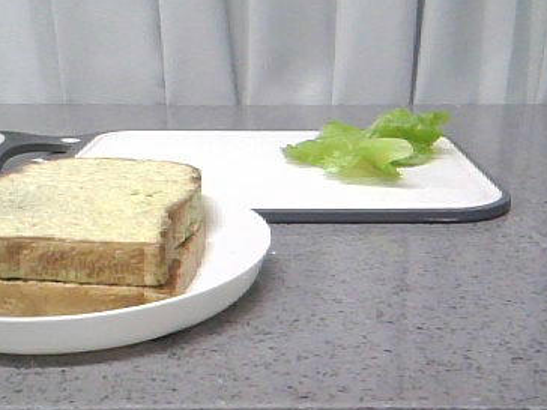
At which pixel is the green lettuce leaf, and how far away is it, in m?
(377, 150), 0.484 m
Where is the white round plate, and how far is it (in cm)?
(236, 244), 39.8 cm
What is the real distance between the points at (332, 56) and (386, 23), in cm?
7.1
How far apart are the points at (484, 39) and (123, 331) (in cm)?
69.9
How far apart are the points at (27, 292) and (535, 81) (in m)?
0.728
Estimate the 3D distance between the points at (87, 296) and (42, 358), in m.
0.031
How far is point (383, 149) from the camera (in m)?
0.483
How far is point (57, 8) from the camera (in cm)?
80.1
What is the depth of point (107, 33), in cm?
81.5
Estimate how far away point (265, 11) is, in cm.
80.2
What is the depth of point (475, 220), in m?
0.441
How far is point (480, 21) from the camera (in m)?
0.830
